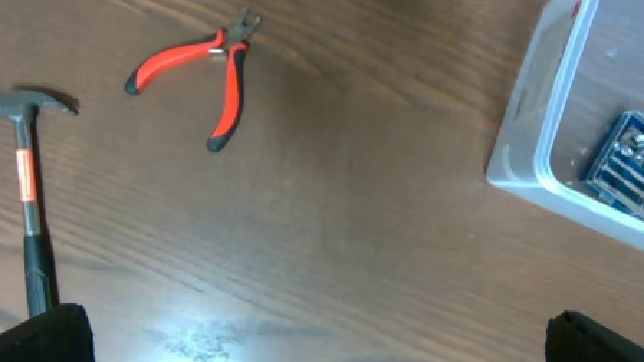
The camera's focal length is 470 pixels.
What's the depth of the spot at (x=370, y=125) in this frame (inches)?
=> Approx. 14.1 in.
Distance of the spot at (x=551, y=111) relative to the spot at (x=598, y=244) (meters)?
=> Approx. 0.160 m.
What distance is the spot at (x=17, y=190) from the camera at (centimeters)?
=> Approx. 32.8 cm.
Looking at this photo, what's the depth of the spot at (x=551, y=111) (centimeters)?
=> Approx. 27.0 cm.
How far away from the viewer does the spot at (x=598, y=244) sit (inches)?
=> Approx. 14.5 in.
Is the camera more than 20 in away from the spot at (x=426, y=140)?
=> No.
